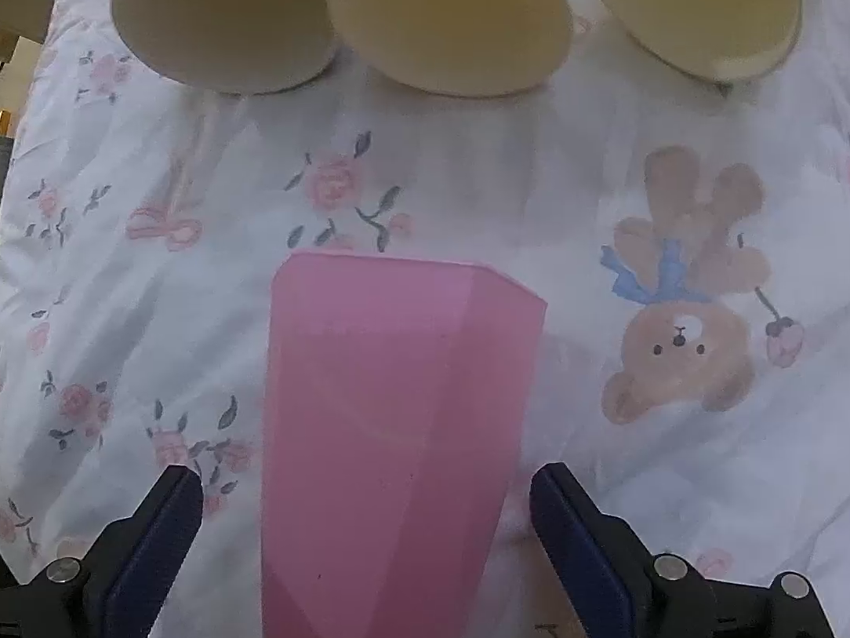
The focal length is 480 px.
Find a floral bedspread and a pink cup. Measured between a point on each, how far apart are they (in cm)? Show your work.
Floral bedspread: pixel (770, 271), depth ≈ 9.6 cm
Pink cup: pixel (400, 366), depth ≈ 9.1 cm
Gap in the image plane ≈ 10.6 cm
Depth gap = 9.6 − 9.1 = 0.5 cm
Distance = √(gap in the image plane² + depth gap²) = √(10.6² + 0.5²) = 10.6 cm
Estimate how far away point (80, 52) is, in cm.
24.5
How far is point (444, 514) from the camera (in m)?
0.094
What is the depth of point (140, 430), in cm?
18.8
